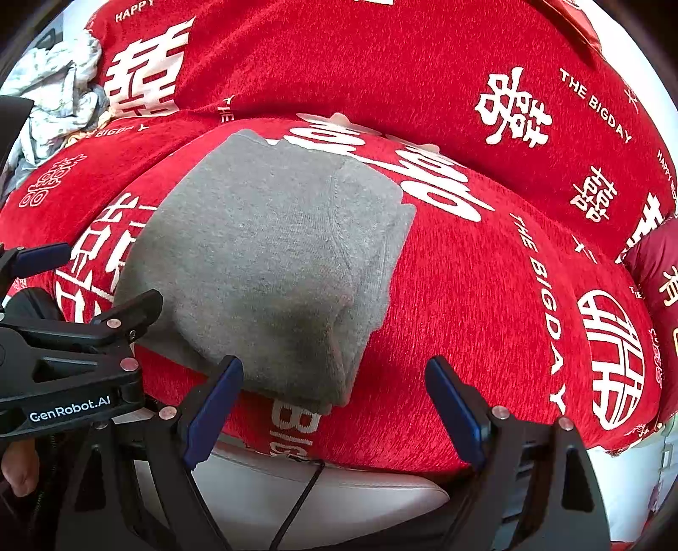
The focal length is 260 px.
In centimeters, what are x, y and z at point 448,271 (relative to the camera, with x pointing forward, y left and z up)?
(24.3, -11.5, 1.8)

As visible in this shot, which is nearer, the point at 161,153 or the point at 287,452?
the point at 287,452

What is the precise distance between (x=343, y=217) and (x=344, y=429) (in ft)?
0.56

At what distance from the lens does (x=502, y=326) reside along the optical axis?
219 mm

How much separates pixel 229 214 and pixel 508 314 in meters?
0.28

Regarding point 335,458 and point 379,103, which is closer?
point 335,458

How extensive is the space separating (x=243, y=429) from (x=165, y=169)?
35.4 centimetres

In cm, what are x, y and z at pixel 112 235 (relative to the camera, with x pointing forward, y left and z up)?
(22.1, 25.9, 6.4)

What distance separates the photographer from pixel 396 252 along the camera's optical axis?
205 millimetres

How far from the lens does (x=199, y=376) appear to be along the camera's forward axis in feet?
0.63

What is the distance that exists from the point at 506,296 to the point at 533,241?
0.18 meters

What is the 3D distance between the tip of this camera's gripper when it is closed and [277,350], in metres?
0.04

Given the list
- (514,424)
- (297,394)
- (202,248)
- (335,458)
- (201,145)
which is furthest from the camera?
(201,145)

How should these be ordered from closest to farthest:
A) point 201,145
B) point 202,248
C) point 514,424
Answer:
point 514,424 < point 202,248 < point 201,145

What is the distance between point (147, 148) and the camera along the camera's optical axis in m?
0.36

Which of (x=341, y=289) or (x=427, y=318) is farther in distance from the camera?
(x=427, y=318)

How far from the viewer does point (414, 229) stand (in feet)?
0.89

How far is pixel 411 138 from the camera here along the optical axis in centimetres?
44.5

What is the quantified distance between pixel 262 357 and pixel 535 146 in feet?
2.02

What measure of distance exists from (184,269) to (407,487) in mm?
267

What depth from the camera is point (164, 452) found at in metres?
0.05

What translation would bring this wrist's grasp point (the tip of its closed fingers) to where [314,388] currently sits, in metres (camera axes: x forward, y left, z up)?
(0.019, 0.012, -0.022)

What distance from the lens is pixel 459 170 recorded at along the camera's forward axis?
427 millimetres

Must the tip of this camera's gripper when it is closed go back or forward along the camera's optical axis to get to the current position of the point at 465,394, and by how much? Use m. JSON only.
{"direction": "back", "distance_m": 0.049}

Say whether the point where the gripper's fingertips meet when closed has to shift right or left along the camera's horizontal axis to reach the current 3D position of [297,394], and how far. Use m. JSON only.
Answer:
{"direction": "left", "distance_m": 0.023}

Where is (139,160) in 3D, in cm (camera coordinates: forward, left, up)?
(33.5, 35.3, 23.4)

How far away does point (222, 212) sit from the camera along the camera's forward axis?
0.625 ft
